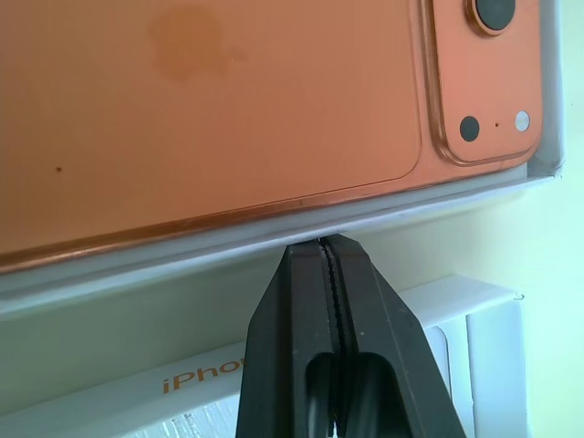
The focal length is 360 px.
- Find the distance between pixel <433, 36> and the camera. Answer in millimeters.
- Roughly 91 mm from the viewpoint.
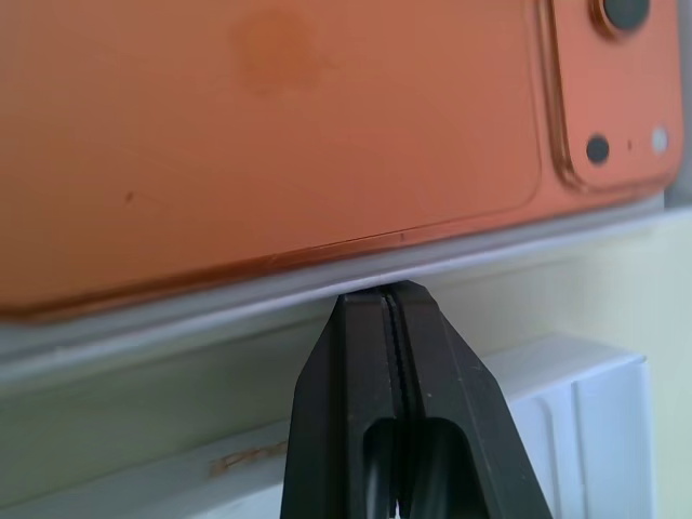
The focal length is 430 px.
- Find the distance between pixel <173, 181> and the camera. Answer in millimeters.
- Roughly 71 mm from the viewpoint.
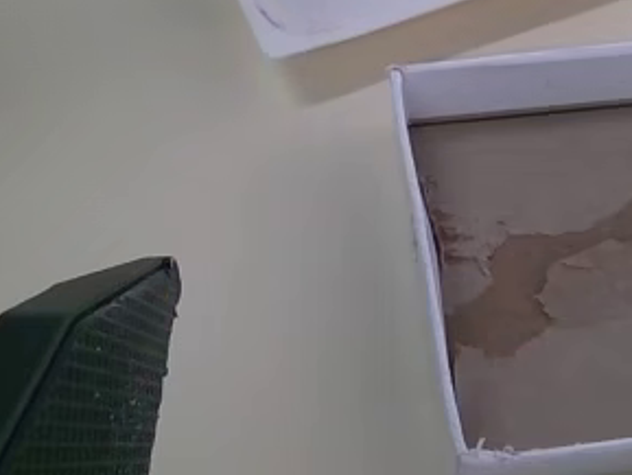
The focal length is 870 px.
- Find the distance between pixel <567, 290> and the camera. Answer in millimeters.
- Roughly 199 mm from the viewpoint.
